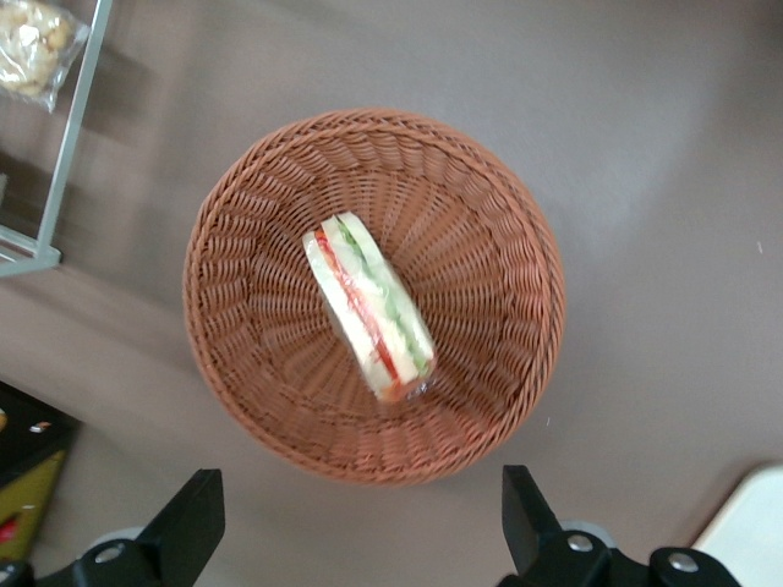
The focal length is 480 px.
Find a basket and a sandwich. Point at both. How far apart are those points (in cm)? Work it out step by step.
Basket: at (246, 220), depth ≈ 38.5 cm
Sandwich: at (370, 307), depth ≈ 31.9 cm
Offset across the image ≈ 12.5 cm
Depth offset = 38.5 − 31.9 = 6.6 cm
Straight-line distance = √(offset across the image² + depth offset²) = √(12.5² + 6.6²) = 14.1 cm
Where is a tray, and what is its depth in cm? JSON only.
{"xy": [753, 532], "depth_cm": 42.4}
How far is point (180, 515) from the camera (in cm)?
11.7
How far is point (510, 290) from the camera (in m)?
0.391
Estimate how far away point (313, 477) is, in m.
0.459
